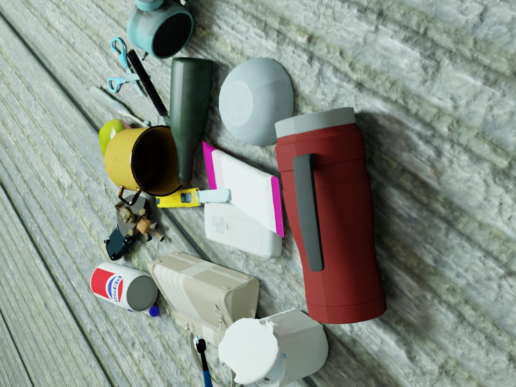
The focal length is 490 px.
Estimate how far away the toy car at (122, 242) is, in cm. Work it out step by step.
Opposite edges: (135, 234), (113, 260)
True size across the line of sight: about 6.2 cm
Size in pixels = sqrt((135 - 113)^2 + (260 - 234)^2) = 34 px
Distance from the camera = focal length * true size / size in pixels = 490 * 6.2 / 34 = 89.4 cm
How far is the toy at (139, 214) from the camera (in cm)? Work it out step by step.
Opposite edges: (119, 196), (162, 241)
True size across the line of sight: about 10.2 cm
Size in pixels = sqrt((162 - 119)^2 + (241 - 196)^2) = 62 px
Distance from the camera = focal length * true size / size in pixels = 490 * 10.2 / 62 = 80.6 cm
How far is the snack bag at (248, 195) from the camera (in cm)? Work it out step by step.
Opposite edges: (202, 142), (283, 237)
True size across the line of sight: about 15.1 cm
Size in pixels = sqrt((283 - 202)^2 + (237 - 142)^2) = 125 px
Distance from the camera = focal length * true size / size in pixels = 490 * 15.1 / 125 = 59.2 cm
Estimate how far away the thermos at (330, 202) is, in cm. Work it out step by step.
Opposite edges: (314, 112), (349, 323)
True size across the line of sight: about 20.9 cm
Size in pixels = sqrt((349 - 314)^2 + (323 - 112)^2) = 214 px
Distance from the camera = focal length * true size / size in pixels = 490 * 20.9 / 214 = 47.9 cm
